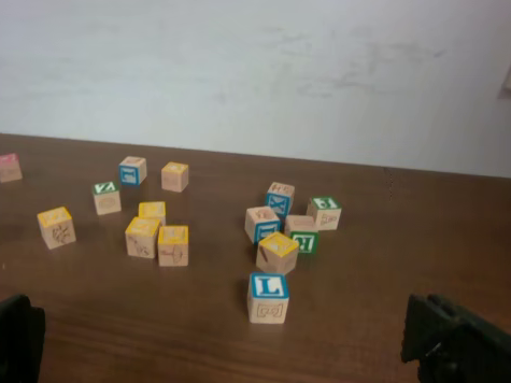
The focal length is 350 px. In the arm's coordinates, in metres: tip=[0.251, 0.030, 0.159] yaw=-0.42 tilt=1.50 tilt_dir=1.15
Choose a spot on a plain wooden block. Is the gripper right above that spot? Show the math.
Plain wooden block: pixel (142, 228)
Spot straight below the gripper: below the picture
Gap right in the picture ~ -0.067 m
Gap up in the picture ~ 0.239 m
Picture right, in the arm's axes = (cos(yaw), sin(yaw)) = (cos(-0.42), sin(-0.42)) = (0.913, -0.408)
Picture up, in the arm's axes = (-sin(yaw), cos(yaw)) = (0.408, 0.913)
Move = gap right * picture right + gap up * picture up = -0.067 * (0.913, -0.408) + 0.239 * (0.408, 0.913) = (0.036, 0.246) m
Target = tip + move = (0.251, 0.030) + (0.036, 0.246) = (0.287, 0.276) m
Distance to move = sqrt(0.036**2 + 0.246**2) = 0.249 m
Lined up (within 0.02 m)? 0.249 >= 0.02, so no
